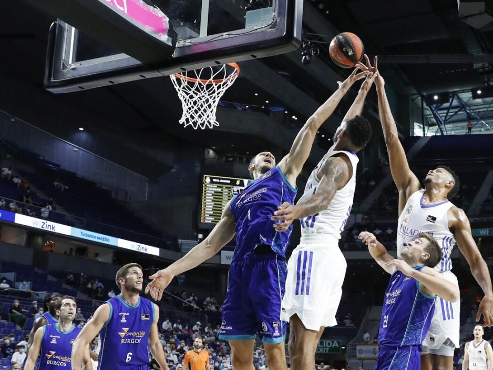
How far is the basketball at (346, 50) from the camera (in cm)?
480.1
